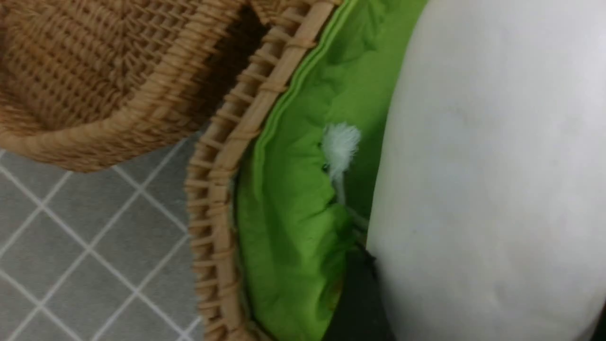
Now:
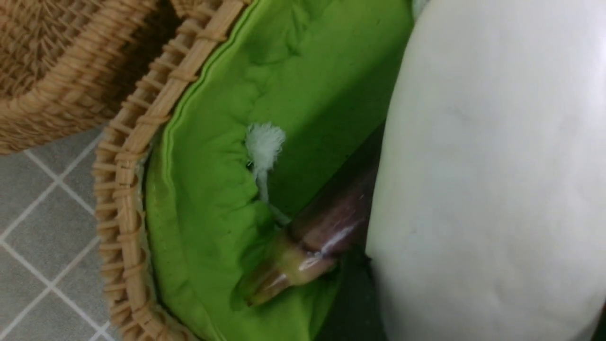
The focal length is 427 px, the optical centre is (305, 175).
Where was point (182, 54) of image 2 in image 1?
[272, 64]
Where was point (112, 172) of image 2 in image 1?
[205, 188]
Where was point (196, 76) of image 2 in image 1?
[286, 87]
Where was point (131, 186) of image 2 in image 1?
[225, 203]
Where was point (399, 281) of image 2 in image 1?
moved
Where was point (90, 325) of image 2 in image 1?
[174, 329]
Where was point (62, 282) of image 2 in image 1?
[147, 287]
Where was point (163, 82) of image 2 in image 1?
[252, 95]
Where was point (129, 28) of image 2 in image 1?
[212, 40]
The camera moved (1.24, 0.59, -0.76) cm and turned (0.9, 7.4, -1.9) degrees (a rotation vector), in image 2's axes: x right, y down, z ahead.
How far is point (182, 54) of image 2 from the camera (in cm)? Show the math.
In image 1: (272, 64)
Lens distortion: small
With the camera's turn undone = (272, 64) rotated by (-0.9, -7.4, 1.9) degrees = (220, 67)
Disparity in x = 220 − 182 = 38 px
Pixels from centre = 220 − 305 = -85 px
Depth = (focal length × move right − pixels from centre × move ahead) ÷ disparity = (427 × 1.24 − (-85) × (-0.76)) ÷ 38 = (529.48 − 64.6) ÷ 38 = 464.88 ÷ 38 = 12.2 cm
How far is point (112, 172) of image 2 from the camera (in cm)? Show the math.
In image 1: (205, 188)
Lens distortion: small
With the camera's turn undone = (205, 188) rotated by (-0.9, -7.4, 1.9) degrees = (144, 191)
Disparity in x = 144 − 112 = 32 px
Pixels from centre = 144 − 305 = -161 px
Depth = (focal length × move right − pixels from centre × move ahead) ÷ disparity = (427 × 1.24 − (-161) × (-0.76)) ÷ 32 = (529.48 − 122.36) ÷ 32 = 407.12 ÷ 32 = 12.7 cm
